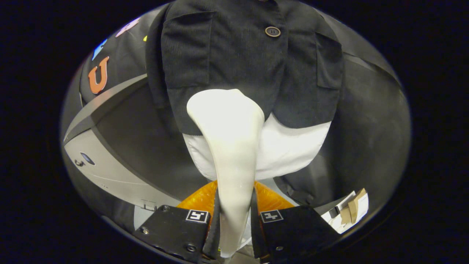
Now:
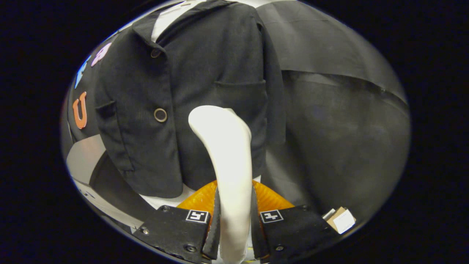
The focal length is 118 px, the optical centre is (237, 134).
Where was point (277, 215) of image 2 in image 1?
on the gripper
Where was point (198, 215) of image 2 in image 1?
on the gripper
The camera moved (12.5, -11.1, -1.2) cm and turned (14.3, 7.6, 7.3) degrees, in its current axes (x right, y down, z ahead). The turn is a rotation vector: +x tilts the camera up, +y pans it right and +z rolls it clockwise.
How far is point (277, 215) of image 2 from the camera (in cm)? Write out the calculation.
In image 1: it moves with the camera, so can't triangulate
Depth ~ 5.8 cm
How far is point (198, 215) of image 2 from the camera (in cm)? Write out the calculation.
In image 1: it moves with the camera, so can't triangulate
Depth ~ 5.8 cm
